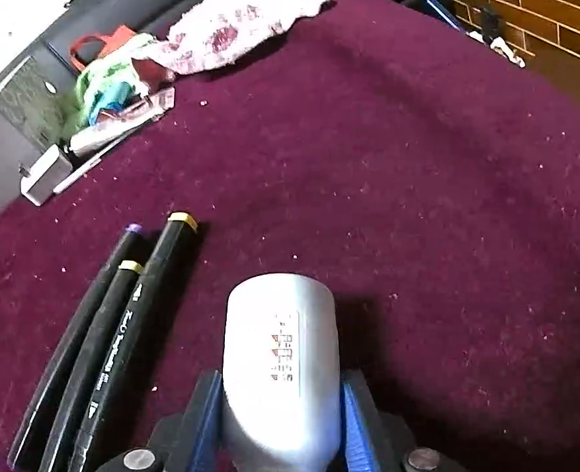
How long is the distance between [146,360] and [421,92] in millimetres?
178

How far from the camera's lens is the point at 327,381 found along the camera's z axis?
10.1 cm

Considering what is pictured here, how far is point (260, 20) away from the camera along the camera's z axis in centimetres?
29.0

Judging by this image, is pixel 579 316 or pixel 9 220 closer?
pixel 579 316

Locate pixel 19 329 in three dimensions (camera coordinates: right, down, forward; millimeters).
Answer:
(-180, 57, 224)

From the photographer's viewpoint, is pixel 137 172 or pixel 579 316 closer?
pixel 579 316

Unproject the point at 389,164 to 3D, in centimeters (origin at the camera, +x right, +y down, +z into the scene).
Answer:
(4.3, -3.1, 17.0)

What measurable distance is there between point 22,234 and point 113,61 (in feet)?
0.761

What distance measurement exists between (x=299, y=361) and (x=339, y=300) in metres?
0.045

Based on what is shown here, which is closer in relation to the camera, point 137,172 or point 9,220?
point 137,172

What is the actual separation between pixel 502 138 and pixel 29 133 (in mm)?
394

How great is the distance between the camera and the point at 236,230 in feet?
0.610

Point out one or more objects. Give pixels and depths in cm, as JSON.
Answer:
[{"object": "white bottle", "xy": [281, 370], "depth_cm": 9.9}]

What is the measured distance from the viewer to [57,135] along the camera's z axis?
38.2cm

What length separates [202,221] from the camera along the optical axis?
7.91 inches

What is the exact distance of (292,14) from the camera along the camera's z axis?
0.941 ft

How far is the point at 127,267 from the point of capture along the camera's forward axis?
18.4 centimetres

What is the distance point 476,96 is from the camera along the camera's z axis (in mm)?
168
